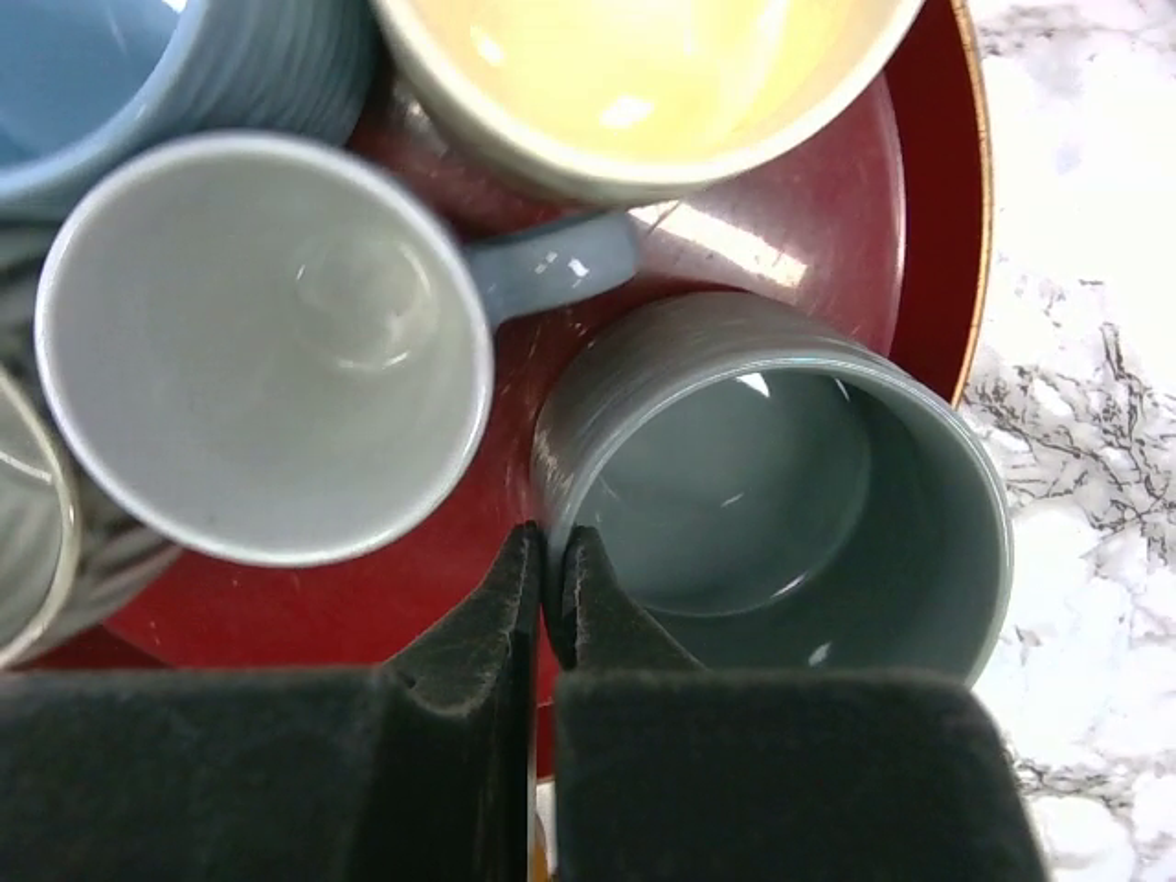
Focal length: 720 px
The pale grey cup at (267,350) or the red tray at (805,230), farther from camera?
The red tray.

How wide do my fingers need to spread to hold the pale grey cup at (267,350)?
0.067 m.

